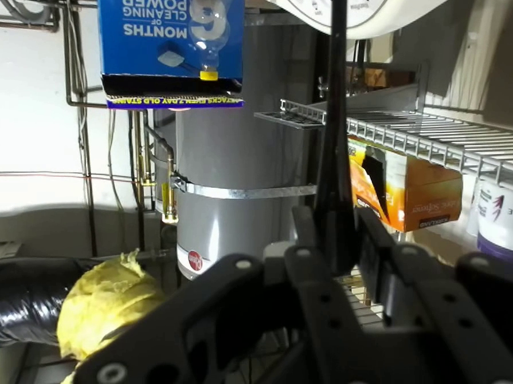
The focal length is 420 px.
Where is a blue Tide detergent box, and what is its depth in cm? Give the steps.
Position in the image: (171, 19)
Opposite edges: (100, 40), (242, 40)
Span in the image = 242 − 100 = 142 px
Physical span ≈ 28.8 cm
Depth = focal length × physical span ÷ span in the image = 420 × 28.8 ÷ 142 = 85.2 cm
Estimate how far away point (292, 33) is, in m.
1.37
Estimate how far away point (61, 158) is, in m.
2.34
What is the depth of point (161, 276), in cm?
240.1
